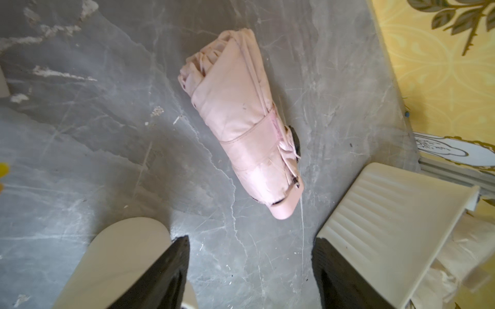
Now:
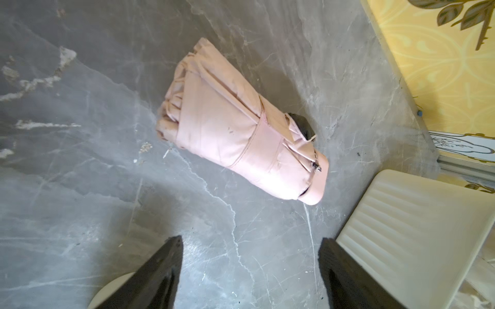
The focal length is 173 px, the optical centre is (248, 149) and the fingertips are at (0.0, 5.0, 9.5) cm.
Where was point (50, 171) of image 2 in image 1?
[63, 123]
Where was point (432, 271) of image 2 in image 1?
[409, 250]
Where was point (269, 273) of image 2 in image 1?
[261, 251]
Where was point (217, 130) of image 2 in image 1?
[233, 101]
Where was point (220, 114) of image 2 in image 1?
[242, 89]
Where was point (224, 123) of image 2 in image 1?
[242, 97]
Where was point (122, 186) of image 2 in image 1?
[132, 147]
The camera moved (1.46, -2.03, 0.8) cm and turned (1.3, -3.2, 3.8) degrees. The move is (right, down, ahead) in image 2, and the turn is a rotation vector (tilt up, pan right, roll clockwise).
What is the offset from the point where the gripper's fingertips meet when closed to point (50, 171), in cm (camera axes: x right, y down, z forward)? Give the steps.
Same point in image 1: (63, 123)
Lens distortion: small
With the camera's turn undone = (63, 123) rotated by (-1.3, 3.2, -3.8) degrees = (82, 140)
Shift in x = 82 - 50 = 32 px
Pixels from centre = 82 - 248 = -166 px
Depth = (focal length * move right - pixels from centre * move ahead) / shift = (173 * 1.46 - (-166) * 0.8) / 32 = (252.58 - (-132.8)) / 32 = 385.38 / 32 = 12.0 cm
Right of the camera: about -13.9 cm
Down from the camera: about 1.5 cm
Offset = (right, down, depth) - fingertips = (-13.9, 1.5, 12.0) - (0.0, 5.0, 9.5) = (-13.9, -3.5, 2.5) cm
Between the fingers? no
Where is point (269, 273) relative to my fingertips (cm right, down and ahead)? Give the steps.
Same point in image 1: (261, 251)
Lens distortion: small
With the camera's turn undone = (261, 251) rotated by (-1.3, 3.2, -3.8) degrees = (278, 256)
Shift in y = 256 - 273 = -17 px
Pixels from centre = 256 - 149 = 107 px
Depth = (focal length * move down - pixels from centre * move ahead) / shift = (173 * (-2.03) - 107 * 0.8) / (-17) = (-351.19 - 85.6) / (-17) = -436.79 / (-17) = 25.7 cm
Right of the camera: about 3.1 cm
Down from the camera: about 17.3 cm
Offset = (right, down, depth) - fingertips = (3.1, 17.3, 25.7) - (0.0, 5.0, 9.5) = (3.1, 12.3, 16.2) cm
Between the fingers? no
